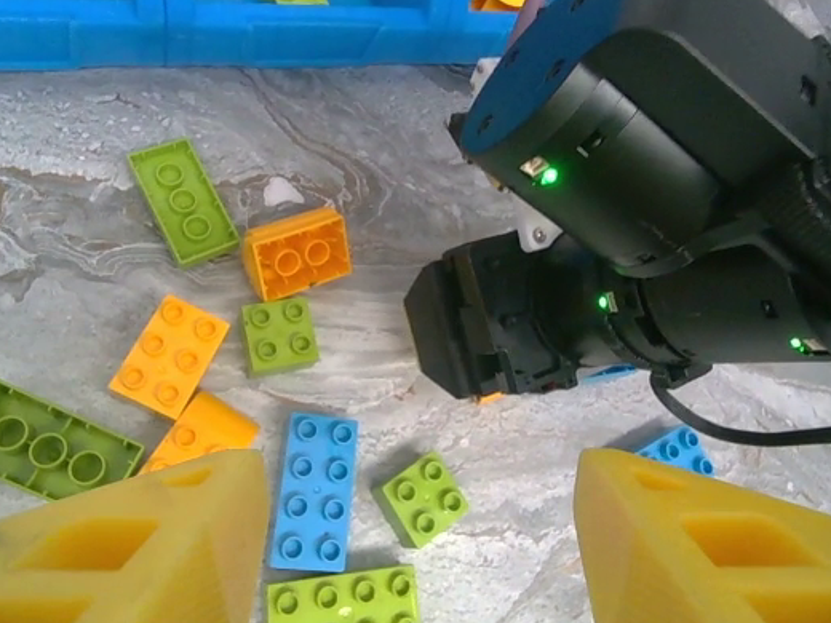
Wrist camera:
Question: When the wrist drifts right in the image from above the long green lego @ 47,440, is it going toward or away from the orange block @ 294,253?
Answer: toward

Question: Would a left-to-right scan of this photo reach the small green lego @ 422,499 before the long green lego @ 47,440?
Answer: no

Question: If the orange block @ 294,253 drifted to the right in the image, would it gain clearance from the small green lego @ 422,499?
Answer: no

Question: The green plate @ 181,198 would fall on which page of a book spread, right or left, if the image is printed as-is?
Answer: left

